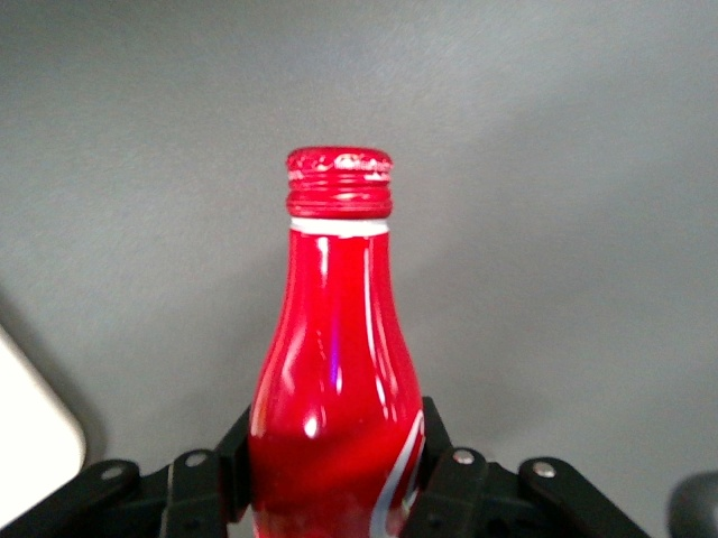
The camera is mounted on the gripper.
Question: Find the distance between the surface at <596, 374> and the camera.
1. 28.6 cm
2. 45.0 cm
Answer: 1

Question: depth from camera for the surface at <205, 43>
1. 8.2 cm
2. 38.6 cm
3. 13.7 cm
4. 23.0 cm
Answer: 4

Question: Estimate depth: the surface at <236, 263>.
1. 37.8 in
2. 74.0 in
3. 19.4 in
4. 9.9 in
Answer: 4

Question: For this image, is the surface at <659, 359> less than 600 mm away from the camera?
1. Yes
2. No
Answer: 1

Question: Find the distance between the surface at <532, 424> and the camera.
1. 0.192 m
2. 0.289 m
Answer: 2

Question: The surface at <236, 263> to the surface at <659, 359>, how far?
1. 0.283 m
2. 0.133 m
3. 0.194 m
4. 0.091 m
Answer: 1

